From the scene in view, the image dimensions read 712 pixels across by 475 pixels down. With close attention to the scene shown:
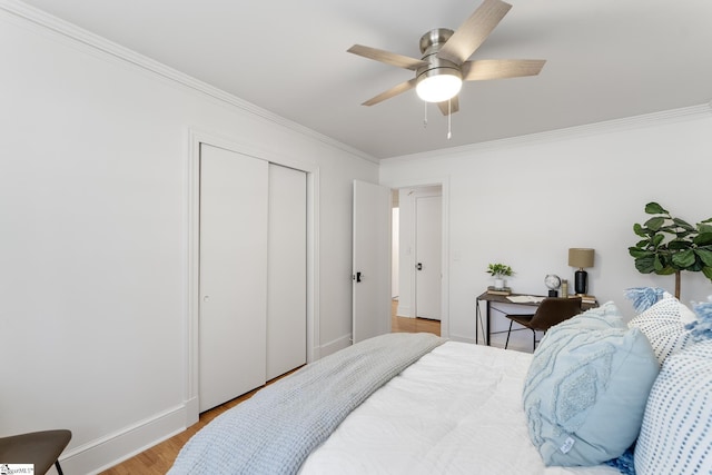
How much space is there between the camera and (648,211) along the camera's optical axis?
2686mm

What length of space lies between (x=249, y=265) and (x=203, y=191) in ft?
2.31

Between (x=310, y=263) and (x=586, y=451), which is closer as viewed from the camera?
(x=586, y=451)

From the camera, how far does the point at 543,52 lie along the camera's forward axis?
191 centimetres

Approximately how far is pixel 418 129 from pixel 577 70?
4.62 ft

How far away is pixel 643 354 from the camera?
34.4 inches

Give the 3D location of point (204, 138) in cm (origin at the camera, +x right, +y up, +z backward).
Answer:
(-111, 72, -234)

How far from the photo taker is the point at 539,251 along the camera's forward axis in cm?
345

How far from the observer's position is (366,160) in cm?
420

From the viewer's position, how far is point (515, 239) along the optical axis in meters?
3.58

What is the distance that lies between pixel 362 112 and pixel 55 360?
104 inches

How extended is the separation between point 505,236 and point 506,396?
2.63 meters

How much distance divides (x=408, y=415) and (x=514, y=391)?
52cm

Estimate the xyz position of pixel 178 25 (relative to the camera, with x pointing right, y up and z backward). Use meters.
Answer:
(-0.93, 1.11, -1.68)

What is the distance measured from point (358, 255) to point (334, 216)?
547mm

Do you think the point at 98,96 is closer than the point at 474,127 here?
Yes

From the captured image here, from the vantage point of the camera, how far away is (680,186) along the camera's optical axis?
284cm

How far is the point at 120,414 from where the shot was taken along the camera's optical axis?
6.32 feet

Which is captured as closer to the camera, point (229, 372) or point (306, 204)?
point (229, 372)

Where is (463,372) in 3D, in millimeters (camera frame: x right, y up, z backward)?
(531, -666, -1584)

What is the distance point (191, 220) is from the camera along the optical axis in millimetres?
2256

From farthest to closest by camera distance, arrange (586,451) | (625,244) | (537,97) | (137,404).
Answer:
(625,244)
(537,97)
(137,404)
(586,451)

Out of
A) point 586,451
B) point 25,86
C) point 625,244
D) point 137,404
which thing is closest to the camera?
point 586,451
